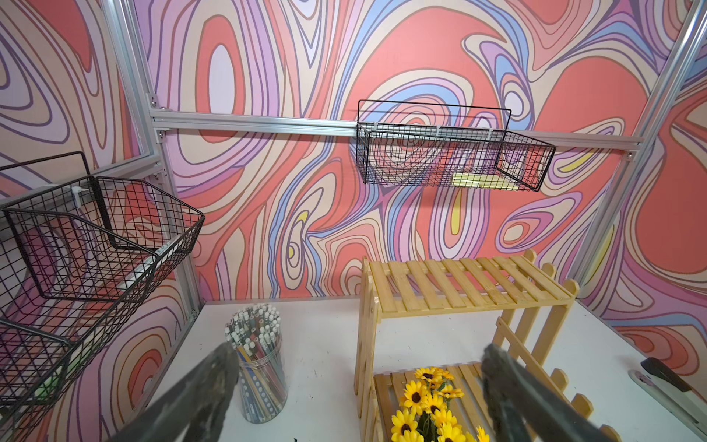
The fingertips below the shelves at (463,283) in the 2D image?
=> Yes.
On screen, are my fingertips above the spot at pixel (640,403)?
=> Yes.
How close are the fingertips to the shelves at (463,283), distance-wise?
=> About 30.5 centimetres.
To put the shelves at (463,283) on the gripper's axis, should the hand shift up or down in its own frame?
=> Down.
